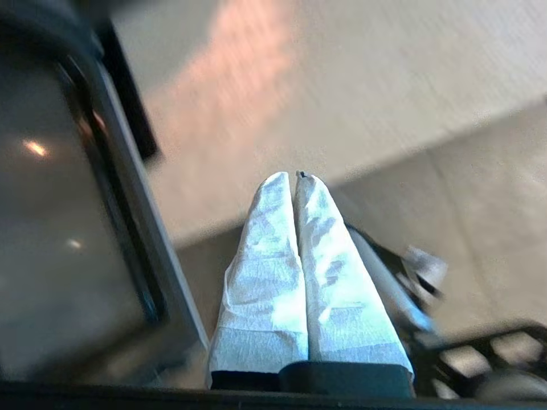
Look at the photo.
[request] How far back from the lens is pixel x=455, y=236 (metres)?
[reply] Roughly 1.168 metres from the viewpoint.
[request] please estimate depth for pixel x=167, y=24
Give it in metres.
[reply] 0.417 metres.
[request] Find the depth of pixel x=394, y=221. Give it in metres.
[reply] Roughly 1.195 metres.
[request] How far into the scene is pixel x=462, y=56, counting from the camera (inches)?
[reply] Its depth is about 13.9 inches.
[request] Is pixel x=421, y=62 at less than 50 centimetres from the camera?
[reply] Yes.
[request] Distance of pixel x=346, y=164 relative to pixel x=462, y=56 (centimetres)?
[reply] They're about 14.5 centimetres apart.
